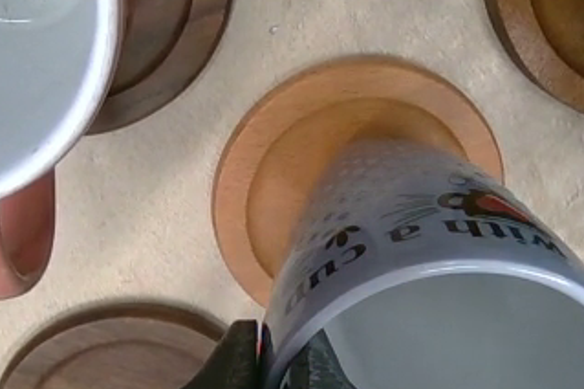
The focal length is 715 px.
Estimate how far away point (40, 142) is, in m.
0.110
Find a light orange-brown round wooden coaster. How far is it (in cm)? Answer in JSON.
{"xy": [309, 143], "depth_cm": 20.7}
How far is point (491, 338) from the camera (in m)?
0.169
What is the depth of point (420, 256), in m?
0.115
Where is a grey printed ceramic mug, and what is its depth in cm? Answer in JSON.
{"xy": [456, 320], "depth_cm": 18.1}
